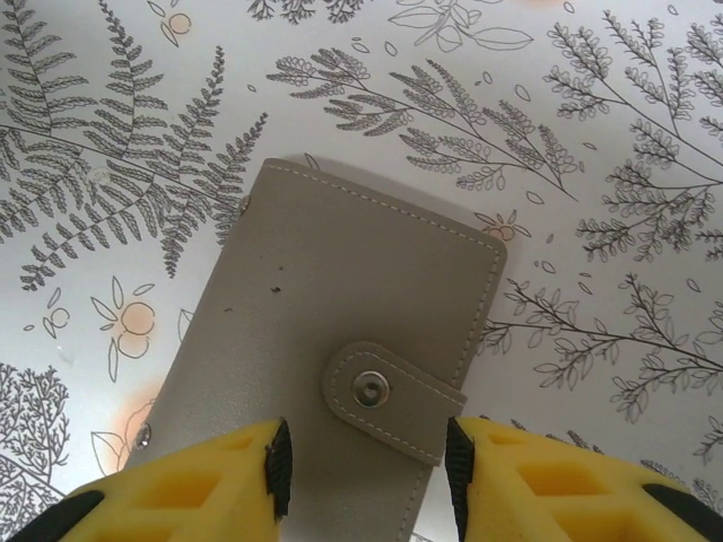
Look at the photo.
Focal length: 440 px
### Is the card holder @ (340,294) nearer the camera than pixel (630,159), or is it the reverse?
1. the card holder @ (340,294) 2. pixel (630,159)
1.

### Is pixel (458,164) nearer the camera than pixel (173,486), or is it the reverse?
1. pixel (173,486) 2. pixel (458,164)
1.

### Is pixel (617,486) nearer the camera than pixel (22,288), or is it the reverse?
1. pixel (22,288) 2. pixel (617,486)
2.

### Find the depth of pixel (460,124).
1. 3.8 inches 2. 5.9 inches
2.

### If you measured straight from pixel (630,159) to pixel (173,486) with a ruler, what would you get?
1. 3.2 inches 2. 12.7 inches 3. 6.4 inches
3.

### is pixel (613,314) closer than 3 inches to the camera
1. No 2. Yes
1.

